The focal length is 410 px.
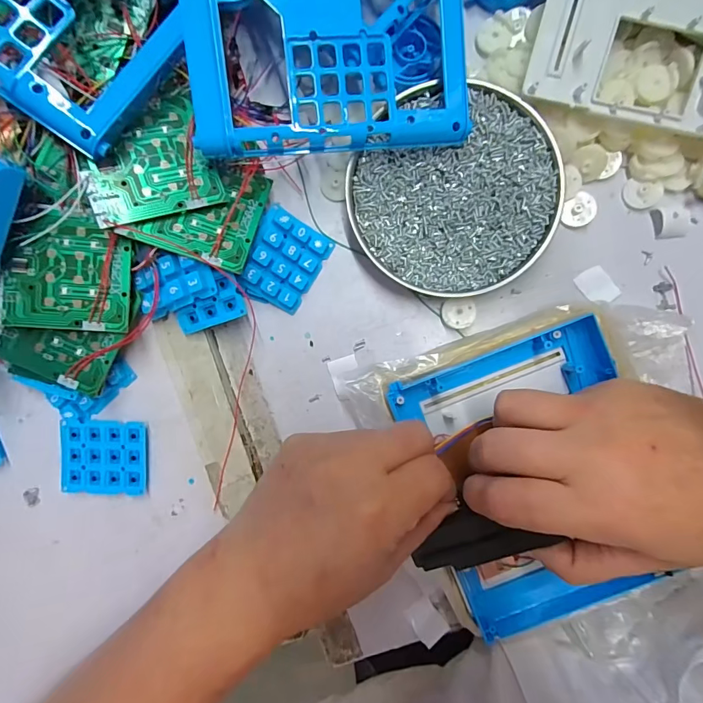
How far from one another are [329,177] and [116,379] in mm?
202

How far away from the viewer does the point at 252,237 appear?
264 millimetres

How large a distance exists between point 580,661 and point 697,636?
0.210 feet

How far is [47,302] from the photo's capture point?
0.810 feet

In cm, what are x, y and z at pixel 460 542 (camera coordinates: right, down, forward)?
(5.8, 10.2, 22.2)

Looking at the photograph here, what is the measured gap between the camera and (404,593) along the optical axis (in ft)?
0.956

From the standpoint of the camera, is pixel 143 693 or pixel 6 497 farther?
pixel 6 497

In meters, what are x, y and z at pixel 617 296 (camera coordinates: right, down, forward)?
(0.184, -0.038, 0.285)

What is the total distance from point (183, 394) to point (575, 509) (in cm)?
24.2

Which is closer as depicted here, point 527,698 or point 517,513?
point 517,513

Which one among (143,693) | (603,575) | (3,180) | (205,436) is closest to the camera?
(143,693)

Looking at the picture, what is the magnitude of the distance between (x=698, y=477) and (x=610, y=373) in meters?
0.087

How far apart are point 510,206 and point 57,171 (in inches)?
11.11

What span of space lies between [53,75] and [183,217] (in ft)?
0.323

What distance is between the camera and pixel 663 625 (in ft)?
0.808

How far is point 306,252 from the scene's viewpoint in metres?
0.284

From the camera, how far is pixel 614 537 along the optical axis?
6.58 inches

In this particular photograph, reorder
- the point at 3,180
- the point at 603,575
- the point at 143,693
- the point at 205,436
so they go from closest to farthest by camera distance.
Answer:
the point at 143,693
the point at 603,575
the point at 3,180
the point at 205,436

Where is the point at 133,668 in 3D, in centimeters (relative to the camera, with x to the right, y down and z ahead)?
(-9.2, 13.3, 17.4)

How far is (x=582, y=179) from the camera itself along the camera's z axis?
0.916 feet

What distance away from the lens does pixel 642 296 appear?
287mm

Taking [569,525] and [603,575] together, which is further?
[603,575]

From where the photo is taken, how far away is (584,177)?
28.1cm
